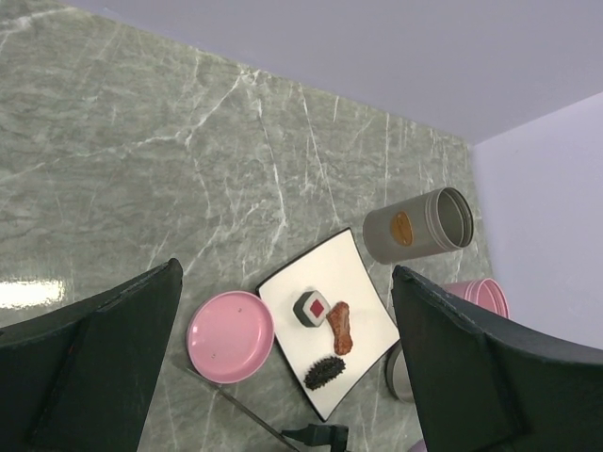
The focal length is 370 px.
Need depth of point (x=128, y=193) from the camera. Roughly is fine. 44 cm from the camera.
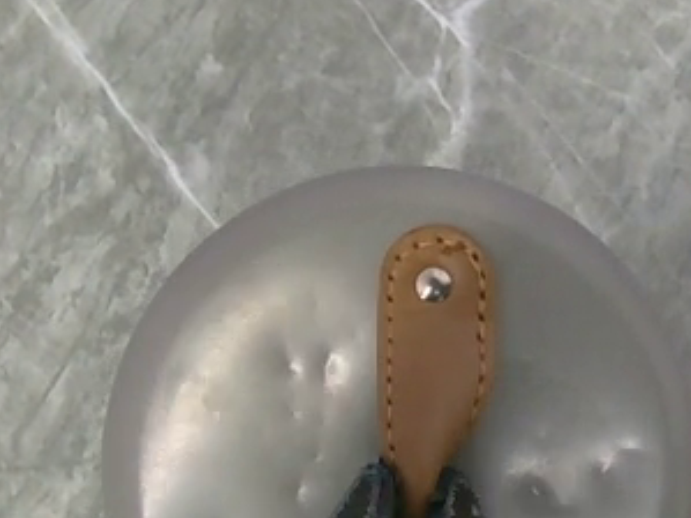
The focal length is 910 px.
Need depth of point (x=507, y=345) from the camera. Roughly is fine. 15 cm from the camera.
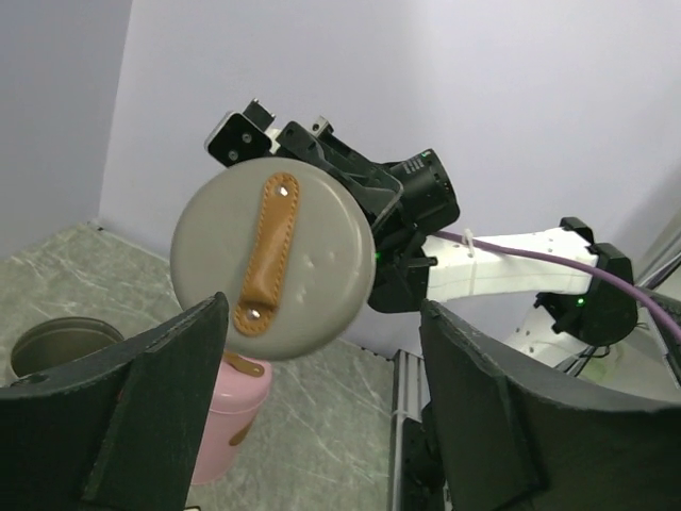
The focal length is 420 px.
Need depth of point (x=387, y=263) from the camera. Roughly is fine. 39 cm from the camera.
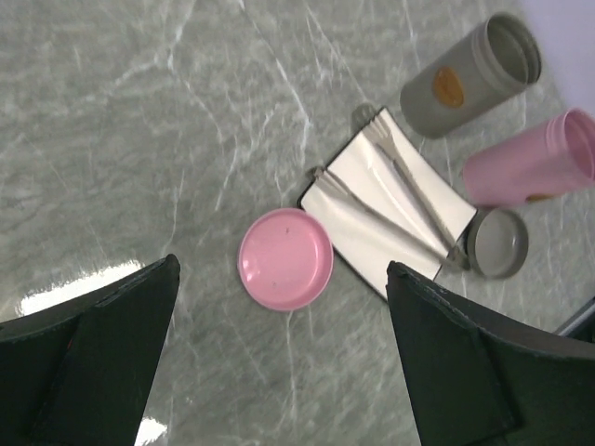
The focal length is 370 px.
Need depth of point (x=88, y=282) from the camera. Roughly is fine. 35 cm from the camera.
